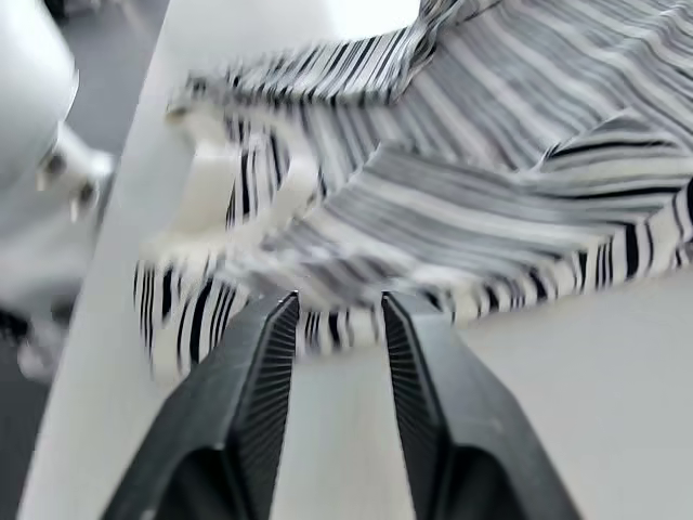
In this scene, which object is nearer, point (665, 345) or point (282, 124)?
point (665, 345)

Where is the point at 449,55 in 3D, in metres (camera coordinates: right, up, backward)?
(0.074, 0.158, -0.234)

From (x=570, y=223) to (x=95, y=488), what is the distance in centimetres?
21.1

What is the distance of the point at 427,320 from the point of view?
0.242 ft

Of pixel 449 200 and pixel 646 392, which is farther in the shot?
pixel 449 200

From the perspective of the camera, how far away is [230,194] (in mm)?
167

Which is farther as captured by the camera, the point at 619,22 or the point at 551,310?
the point at 619,22

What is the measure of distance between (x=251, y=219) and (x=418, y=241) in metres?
0.08

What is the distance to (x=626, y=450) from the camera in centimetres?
10.3

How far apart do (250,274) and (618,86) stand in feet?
0.72

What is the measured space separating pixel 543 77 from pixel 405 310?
0.676ft

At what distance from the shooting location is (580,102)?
0.18 metres

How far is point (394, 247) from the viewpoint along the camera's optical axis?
0.476ft

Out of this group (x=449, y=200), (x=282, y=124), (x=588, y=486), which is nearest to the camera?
(x=588, y=486)

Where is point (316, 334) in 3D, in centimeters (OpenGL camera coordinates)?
(-1.1, -2.2, -12.7)

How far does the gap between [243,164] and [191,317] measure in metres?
0.09

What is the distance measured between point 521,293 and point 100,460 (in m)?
0.17

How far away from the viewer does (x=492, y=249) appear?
137mm

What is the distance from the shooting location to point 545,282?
12.9 centimetres

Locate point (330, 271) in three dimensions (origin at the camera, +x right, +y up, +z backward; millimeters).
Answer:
(-6, 3, -135)

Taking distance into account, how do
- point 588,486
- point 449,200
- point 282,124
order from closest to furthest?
1. point 588,486
2. point 449,200
3. point 282,124

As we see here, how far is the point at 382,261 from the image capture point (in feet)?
0.46

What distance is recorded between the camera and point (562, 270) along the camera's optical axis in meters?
0.13
